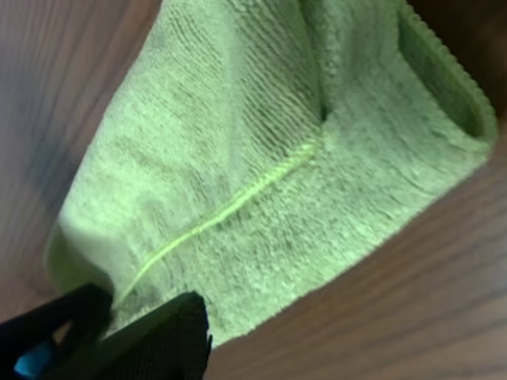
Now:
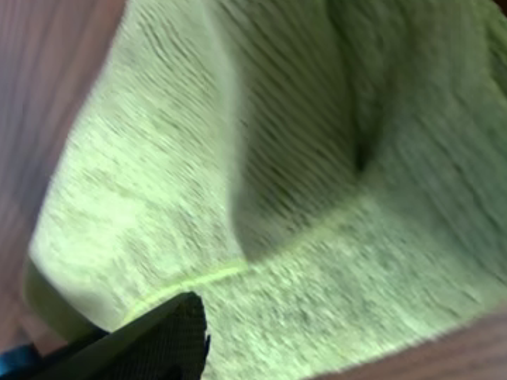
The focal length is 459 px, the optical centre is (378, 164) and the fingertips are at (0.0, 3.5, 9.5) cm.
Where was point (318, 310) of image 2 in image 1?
[299, 237]
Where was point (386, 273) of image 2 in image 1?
[343, 194]
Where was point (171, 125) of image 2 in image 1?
[186, 95]
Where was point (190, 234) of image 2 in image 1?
[199, 187]
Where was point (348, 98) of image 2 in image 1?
[315, 68]
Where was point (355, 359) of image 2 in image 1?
[325, 271]
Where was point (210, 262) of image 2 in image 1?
[215, 206]
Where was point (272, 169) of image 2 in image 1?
[260, 112]
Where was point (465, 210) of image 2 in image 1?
[385, 135]
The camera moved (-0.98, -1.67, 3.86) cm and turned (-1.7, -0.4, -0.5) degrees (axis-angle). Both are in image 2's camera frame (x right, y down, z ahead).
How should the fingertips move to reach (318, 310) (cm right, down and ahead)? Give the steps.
Match in image 1: (299, 237)
Lens distortion: small
Corrected for the turn = (299, 237) rotated by (1.7, 0.4, 0.5) degrees = (302, 222)
Parallax in y = 222 - 310 = -88 px
Pixels from centre = 222 - 164 = 58 px
Depth = (focal length * move down - pixels from centre * move ahead) / parallax = (459 * (-1.67) - 58 * 3.86) / (-88) = (-766.53 - 223.88) / (-88) = -990.41 / (-88) = 11.3 cm
Right of the camera = (x - centre x) * depth / focal length = (318 - 378) * 11.3 / 459 = -1.5 cm
Down from the camera = (y - centre y) * depth / focal length = (310 - 164) * 11.3 / 459 = 3.6 cm
From the fingertips = (right, down, depth) - fingertips = (-1.5, 3.6, 11.3) - (0.0, 3.5, 9.5) = (-1.5, 0.1, 1.8) cm
Between the fingers? no
